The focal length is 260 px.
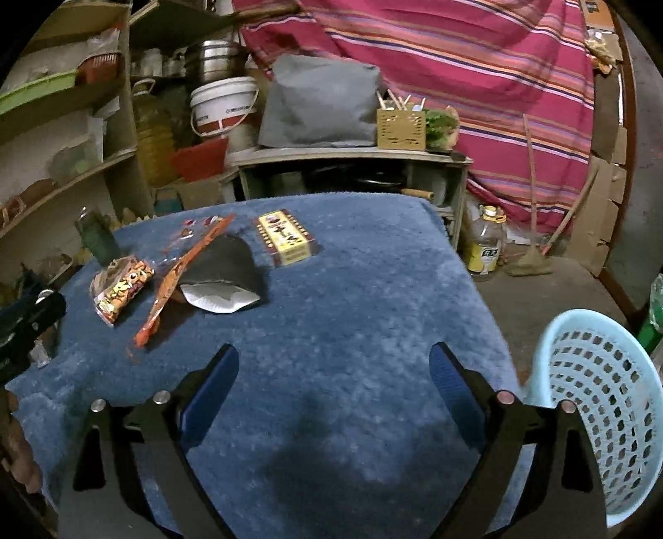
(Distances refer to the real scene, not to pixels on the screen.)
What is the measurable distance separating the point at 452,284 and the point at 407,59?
1.048 meters

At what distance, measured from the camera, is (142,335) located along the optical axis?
196 mm

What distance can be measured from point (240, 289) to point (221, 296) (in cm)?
2.3

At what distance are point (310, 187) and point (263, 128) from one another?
1.063ft

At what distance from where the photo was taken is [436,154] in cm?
65.4

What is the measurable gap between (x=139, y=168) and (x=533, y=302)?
5.425 feet

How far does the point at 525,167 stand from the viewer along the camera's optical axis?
925 millimetres

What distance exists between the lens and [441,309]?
0.714ft

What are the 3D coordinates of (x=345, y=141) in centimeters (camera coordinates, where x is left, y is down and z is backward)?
(-4.2, -42.8, -76.0)

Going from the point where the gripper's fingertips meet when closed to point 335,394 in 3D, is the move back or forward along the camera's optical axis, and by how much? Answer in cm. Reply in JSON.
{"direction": "forward", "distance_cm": 3.3}

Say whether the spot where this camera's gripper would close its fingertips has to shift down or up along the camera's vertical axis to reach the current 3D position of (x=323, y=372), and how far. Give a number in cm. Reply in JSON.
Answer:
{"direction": "down", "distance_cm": 3.7}

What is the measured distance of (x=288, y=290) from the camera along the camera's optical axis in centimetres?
26.3

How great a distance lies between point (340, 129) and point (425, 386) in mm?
791

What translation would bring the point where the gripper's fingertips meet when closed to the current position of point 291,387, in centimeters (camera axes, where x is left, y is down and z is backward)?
(3.1, 4.6, -4.0)

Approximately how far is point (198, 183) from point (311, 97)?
462 mm

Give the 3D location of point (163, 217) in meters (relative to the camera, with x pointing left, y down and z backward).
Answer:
(0.375, -0.123, -0.471)

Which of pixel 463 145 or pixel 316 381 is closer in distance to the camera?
pixel 316 381

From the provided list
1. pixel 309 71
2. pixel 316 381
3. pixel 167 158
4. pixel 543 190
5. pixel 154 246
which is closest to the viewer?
pixel 316 381

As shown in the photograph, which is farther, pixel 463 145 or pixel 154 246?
pixel 463 145

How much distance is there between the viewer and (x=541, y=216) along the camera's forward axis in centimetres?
102.2

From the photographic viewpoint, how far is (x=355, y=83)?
0.636 m

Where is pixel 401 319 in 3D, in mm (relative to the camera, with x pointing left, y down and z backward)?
(-60, 41, -214)

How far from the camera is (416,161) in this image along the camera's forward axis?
799 mm

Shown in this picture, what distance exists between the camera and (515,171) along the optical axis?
37.41 inches

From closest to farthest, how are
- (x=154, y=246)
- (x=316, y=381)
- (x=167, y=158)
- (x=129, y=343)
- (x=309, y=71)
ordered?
(x=316, y=381), (x=129, y=343), (x=154, y=246), (x=309, y=71), (x=167, y=158)

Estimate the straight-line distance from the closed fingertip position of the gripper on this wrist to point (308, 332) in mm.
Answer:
88
